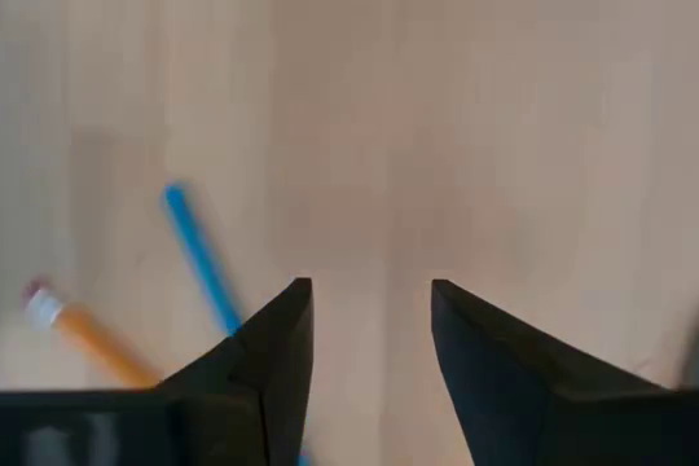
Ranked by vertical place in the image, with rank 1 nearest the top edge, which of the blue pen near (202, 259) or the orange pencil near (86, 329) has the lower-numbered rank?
the blue pen

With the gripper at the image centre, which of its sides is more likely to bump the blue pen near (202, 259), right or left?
left

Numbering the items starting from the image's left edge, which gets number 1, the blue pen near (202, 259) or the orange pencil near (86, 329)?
the orange pencil

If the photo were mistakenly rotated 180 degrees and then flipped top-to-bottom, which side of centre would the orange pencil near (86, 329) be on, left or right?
right

